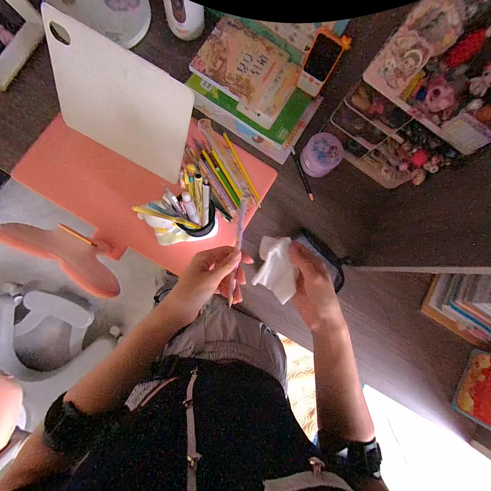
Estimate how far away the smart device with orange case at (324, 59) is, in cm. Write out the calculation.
Edge pixels: (336, 35), (306, 93)
Real size across the view: about 14.2 cm
Size in pixels = sqrt((336 - 306)^2 + (93 - 35)^2) = 65 px
Focal length: about 220 px
Distance = focal length * real size / size in pixels = 220 * 14.2 / 65 = 48.1 cm
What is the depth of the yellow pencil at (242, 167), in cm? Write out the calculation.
Edge pixels: (224, 133), (260, 206)
Real size across the view: about 18.8 cm
Size in pixels = sqrt((260 - 224)^2 + (206 - 133)^2) = 81 px
Distance = focal length * real size / size in pixels = 220 * 18.8 / 81 = 51.1 cm
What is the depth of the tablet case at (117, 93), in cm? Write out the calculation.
Edge pixels: (43, 3), (176, 183)
Real size across the view: about 41.5 cm
Size in pixels = sqrt((176 - 43)^2 + (183 - 3)^2) = 224 px
Distance = focal length * real size / size in pixels = 220 * 41.5 / 224 = 40.8 cm
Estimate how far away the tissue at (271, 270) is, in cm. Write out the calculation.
Edge pixels: (285, 237), (282, 304)
Real size across the view: about 9.4 cm
Size in pixels = sqrt((285 - 282)^2 + (304 - 237)^2) = 67 px
Distance = focal length * real size / size in pixels = 220 * 9.4 / 67 = 30.9 cm
